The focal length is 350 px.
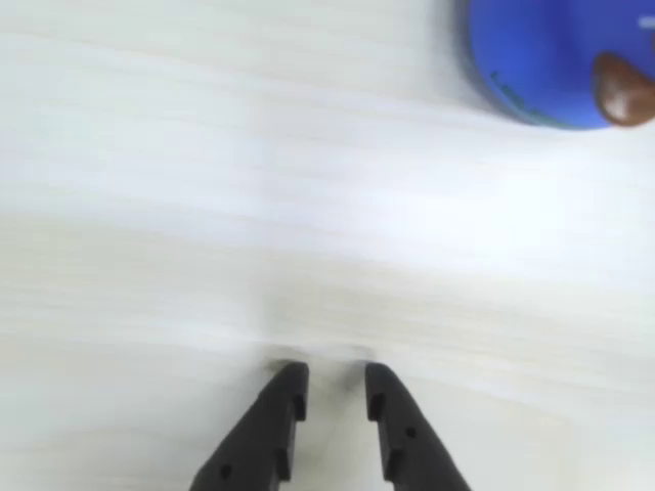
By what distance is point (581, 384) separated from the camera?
0.448 feet

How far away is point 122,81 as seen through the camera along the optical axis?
4.94 inches

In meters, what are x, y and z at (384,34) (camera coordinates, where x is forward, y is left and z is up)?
(0.128, -0.031, 0.084)

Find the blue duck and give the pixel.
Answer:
(548, 57)

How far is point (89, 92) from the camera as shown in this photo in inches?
4.94

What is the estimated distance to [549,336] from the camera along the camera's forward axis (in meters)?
0.135

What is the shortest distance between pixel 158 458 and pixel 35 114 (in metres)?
0.131

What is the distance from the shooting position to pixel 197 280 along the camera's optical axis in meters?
0.129

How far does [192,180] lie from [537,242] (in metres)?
0.129

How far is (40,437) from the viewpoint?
0.128m

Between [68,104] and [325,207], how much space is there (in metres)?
0.098

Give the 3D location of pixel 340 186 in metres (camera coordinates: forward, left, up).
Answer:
(0.130, -0.015, 0.030)

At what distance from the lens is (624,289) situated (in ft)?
0.436

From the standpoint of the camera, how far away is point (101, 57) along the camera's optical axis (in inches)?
4.92

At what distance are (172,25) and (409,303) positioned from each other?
131 mm
